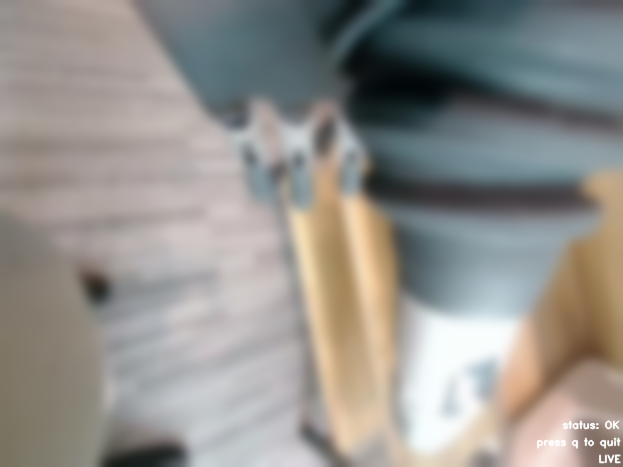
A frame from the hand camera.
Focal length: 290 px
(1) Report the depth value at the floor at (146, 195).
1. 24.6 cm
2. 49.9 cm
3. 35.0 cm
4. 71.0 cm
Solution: 2
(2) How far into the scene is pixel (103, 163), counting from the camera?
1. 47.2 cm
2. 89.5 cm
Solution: 1
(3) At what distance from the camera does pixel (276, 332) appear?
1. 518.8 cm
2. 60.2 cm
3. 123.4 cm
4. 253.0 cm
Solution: 2
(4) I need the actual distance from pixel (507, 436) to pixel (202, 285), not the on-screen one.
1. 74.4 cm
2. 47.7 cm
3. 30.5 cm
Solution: 2
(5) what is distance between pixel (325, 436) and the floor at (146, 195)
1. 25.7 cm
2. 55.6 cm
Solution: 2
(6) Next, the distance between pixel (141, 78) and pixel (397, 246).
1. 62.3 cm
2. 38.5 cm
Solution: 1
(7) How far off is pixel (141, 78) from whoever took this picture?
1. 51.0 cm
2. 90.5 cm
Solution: 1
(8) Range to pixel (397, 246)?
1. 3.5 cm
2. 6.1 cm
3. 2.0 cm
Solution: 2
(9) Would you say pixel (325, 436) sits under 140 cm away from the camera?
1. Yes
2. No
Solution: 1
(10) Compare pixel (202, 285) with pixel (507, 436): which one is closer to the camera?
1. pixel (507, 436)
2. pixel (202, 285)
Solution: 1
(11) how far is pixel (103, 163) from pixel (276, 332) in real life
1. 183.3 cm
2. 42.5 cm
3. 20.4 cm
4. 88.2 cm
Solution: 2
